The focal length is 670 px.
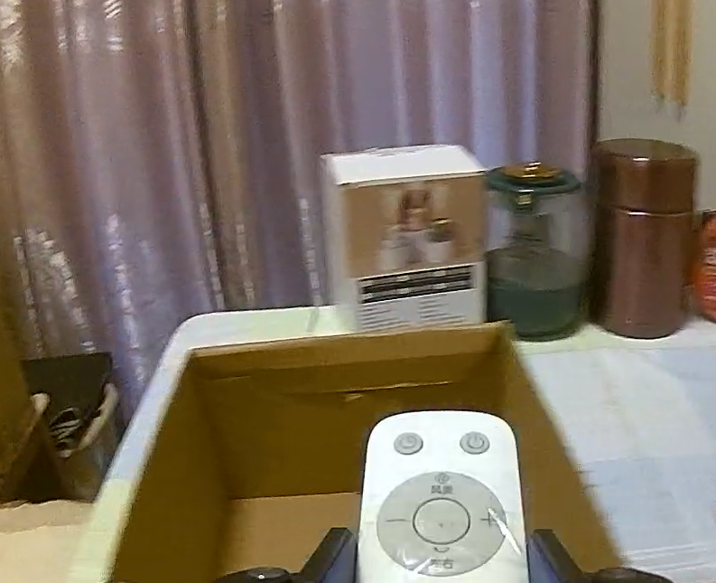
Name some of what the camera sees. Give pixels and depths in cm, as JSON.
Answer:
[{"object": "box", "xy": [173, 456], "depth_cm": 37.5}, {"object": "remote", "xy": [444, 556], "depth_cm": 14.1}]

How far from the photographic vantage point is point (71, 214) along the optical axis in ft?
5.219

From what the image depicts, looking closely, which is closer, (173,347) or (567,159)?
(173,347)

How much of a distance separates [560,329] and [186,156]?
3.628ft

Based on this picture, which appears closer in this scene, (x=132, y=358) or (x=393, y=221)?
(x=393, y=221)

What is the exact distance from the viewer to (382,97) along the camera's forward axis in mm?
1466

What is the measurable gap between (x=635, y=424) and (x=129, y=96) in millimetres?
1342

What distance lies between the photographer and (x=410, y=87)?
145.0cm

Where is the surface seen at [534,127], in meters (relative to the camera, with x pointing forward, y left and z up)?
(1.539, -0.407, 0.396)

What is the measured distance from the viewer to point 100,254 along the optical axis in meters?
1.638

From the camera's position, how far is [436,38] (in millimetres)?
1412

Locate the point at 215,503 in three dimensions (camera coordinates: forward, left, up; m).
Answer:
(0.446, 0.102, -0.144)

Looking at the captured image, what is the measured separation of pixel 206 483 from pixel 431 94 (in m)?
1.205

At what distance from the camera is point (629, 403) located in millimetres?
553

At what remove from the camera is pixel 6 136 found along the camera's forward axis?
58.46 inches

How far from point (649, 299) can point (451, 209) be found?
230 millimetres

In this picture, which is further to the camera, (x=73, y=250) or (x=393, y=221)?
(x=73, y=250)

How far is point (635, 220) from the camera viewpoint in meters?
0.623
